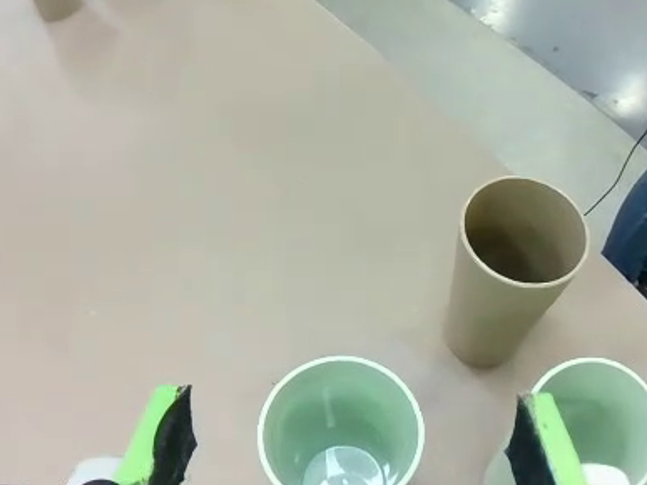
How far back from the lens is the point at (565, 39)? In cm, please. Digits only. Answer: 207
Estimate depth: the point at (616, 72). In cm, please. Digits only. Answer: 197
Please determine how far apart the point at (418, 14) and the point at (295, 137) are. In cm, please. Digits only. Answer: 175
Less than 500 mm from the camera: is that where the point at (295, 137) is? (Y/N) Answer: N.
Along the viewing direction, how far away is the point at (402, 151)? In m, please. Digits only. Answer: 0.63
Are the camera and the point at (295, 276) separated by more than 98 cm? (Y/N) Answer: N.
